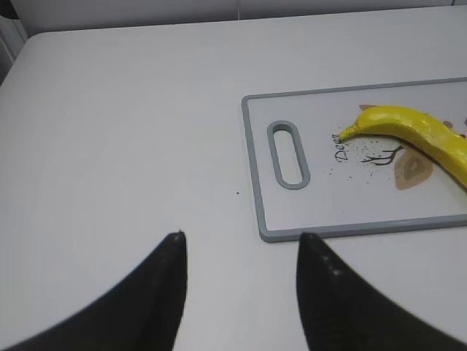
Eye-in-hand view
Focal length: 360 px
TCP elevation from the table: 22 cm
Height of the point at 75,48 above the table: 0 cm
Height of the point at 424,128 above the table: 3 cm
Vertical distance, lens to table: 34 cm
